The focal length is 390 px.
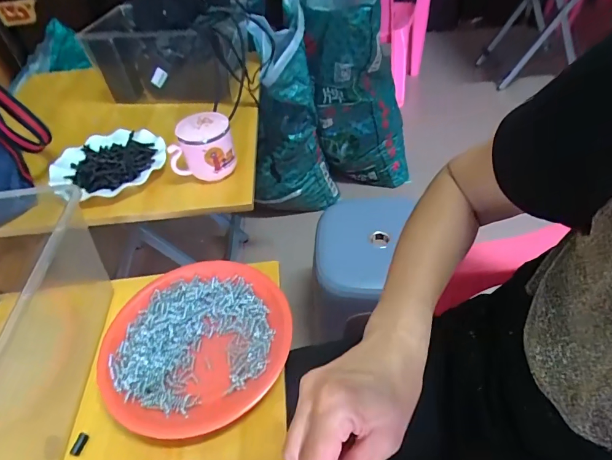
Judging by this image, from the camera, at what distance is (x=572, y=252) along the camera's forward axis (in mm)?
306

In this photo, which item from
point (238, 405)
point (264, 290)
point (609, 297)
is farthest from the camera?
point (264, 290)

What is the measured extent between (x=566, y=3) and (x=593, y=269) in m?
1.771

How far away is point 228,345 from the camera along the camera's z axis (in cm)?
42.1

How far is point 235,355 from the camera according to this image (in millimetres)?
413

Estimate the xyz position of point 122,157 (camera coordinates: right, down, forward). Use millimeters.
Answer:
(-303, -120, 649)

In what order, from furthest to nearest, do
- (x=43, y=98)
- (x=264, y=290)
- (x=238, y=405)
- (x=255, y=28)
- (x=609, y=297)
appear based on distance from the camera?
(x=43, y=98), (x=255, y=28), (x=264, y=290), (x=238, y=405), (x=609, y=297)

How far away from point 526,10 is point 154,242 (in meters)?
2.003

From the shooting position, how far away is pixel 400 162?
1.347m

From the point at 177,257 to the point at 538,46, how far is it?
1.618 metres

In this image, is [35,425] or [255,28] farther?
[255,28]

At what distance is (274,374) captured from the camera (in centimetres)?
38.0

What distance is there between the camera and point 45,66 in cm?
115.7

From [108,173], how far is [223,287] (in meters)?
0.305

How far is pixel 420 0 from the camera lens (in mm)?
1444

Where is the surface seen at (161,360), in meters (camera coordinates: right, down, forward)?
(-0.149, 0.134, 0.403)

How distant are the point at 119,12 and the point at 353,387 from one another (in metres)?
0.965

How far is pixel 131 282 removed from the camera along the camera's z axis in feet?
1.641

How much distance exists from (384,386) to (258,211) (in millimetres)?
1036

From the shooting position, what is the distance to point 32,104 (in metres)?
1.205

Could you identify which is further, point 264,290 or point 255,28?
point 255,28

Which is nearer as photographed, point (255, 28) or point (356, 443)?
point (356, 443)

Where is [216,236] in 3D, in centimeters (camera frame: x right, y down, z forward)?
(-28.2, 2.0, 124.0)
